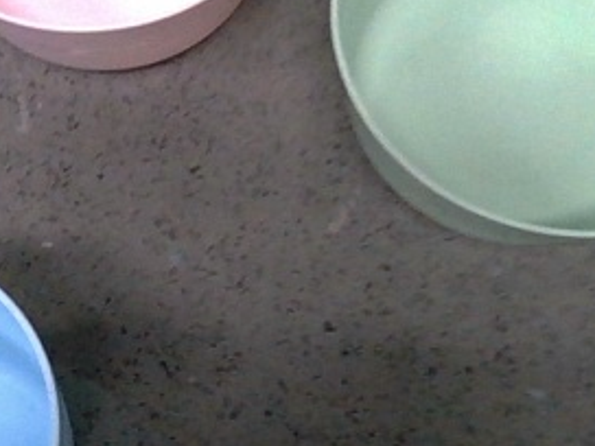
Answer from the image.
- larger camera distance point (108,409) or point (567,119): Point (567,119)
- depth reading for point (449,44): 28 centimetres
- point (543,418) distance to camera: 25 centimetres
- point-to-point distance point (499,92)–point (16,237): 15 centimetres
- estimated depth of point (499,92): 28 centimetres
